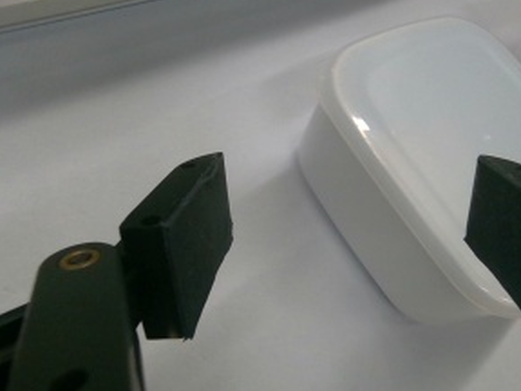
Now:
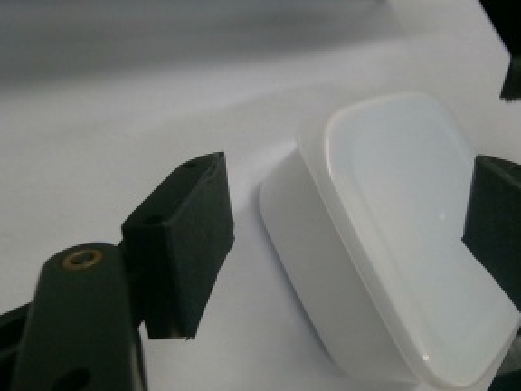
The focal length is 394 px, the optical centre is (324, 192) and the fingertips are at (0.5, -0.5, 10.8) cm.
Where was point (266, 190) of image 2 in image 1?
[303, 153]
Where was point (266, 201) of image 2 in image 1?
[305, 162]
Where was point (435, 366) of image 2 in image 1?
[496, 295]
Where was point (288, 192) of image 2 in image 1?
[322, 150]
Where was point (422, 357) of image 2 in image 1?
[482, 289]
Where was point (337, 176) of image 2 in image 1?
[362, 123]
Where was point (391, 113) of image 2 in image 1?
[413, 44]
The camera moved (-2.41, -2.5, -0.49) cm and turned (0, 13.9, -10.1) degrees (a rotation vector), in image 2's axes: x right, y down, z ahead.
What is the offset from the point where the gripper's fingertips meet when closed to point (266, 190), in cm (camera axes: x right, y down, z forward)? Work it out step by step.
Match in image 1: (303, 153)
Lens distortion: small
With the camera's turn undone = (303, 153) rotated by (0, -13.9, 10.1) degrees = (212, 140)
Parallax in x = 212 − 266 = -54 px
Pixels from centre = 212 − 324 = -112 px
Depth = (focal length × move right − pixels from centre × move ahead) ÷ parallax = (394 × (-2.41) − (-112) × (-0.49)) ÷ (-54) = (-949.54 − 54.88) ÷ (-54) = -1004.42 ÷ (-54) = 18.6 cm
Right of the camera = (x − centre x) × depth ÷ focal length = (266 − 324) × 18.6 ÷ 394 = -2.7 cm
Down from the camera = (y − centre y) × depth ÷ focal length = (190 − 192) × 18.6 ÷ 394 = -0.1 cm
Offset = (right, down, depth) − fingertips = (-2.7, -0.1, 18.6) − (0.5, -0.5, 10.8) = (-3.2, 0.4, 7.8) cm
Between the fingers? no
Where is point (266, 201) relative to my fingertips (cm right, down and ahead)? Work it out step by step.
Match in image 1: (305, 162)
Lens distortion: small
With the camera's turn undone = (305, 162) rotated by (0, -13.9, 10.1) degrees = (213, 149)
Parallax in x = 213 − 266 = -53 px
Pixels from centre = 213 − 324 = -111 px
Depth = (focal length × move right − pixels from centre × move ahead) ÷ parallax = (394 × (-2.41) − (-111) × (-0.49)) ÷ (-53) = (-949.54 − 54.39) ÷ (-53) = -1003.93 ÷ (-53) = 18.9 cm
Right of the camera = (x − centre x) × depth ÷ focal length = (266 − 324) × 18.9 ÷ 394 = -2.8 cm
Down from the camera = (y − centre y) × depth ÷ focal length = (201 − 192) × 18.9 ÷ 394 = 0.4 cm
Offset = (right, down, depth) − fingertips = (-2.8, 0.4, 18.9) − (0.5, -0.5, 10.8) = (-3.3, 0.9, 8.1) cm
Between the fingers? no
